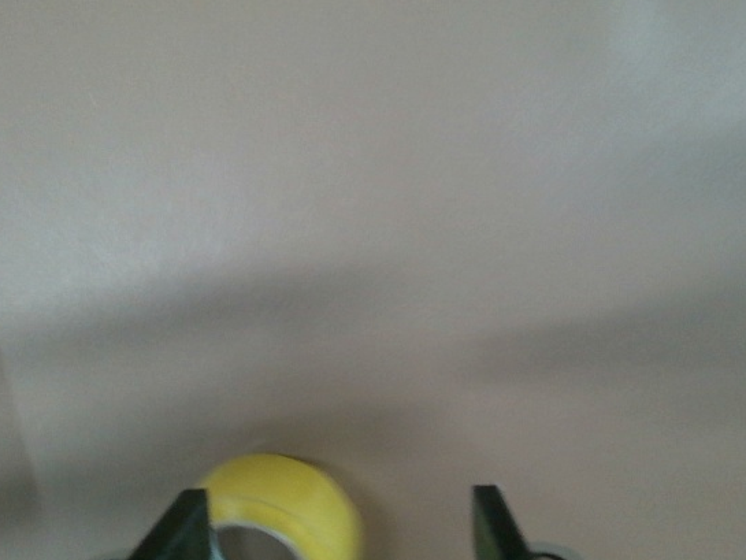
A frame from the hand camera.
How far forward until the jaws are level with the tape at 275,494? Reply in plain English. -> Close to 11.8 cm.
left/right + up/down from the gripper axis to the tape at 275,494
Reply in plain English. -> Shift 4.4 cm left and 5.5 cm down.
